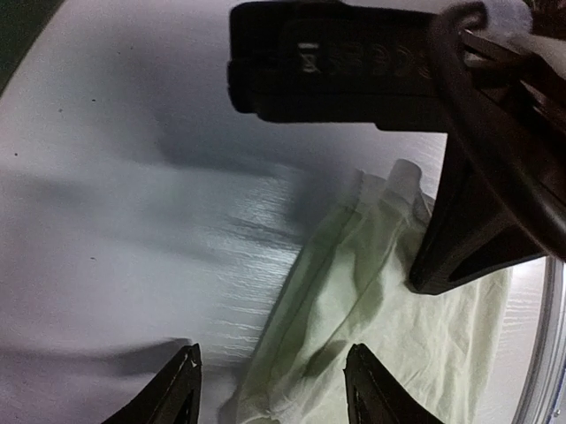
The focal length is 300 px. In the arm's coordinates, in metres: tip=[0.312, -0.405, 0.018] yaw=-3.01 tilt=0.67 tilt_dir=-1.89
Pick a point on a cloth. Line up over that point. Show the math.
Cloth: at (347, 296)
Spot straight below the gripper: (263, 352)
Gap right in the picture: about 0.033 m
Gap up in the picture: about 0.020 m
Picture right, in the arm's axes = (cos(yaw), sin(yaw)) = (cos(-3.01), sin(-3.01)) = (-0.991, -0.131)
Picture up, in the arm's axes = (-sin(yaw), cos(yaw)) = (0.131, -0.991)
Move = gap right * picture right + gap up * picture up = 0.033 * (-0.991, -0.131) + 0.020 * (0.131, -0.991) = (-0.030, -0.024) m
Goal = tip + move = (0.312, -0.405) + (-0.030, -0.024) = (0.282, -0.429) m
Length of the move = sqrt((-0.030)^2 + (-0.024)^2) = 0.038 m
Lined up before the move (within 0.02 m)? 0.038 >= 0.02, so no
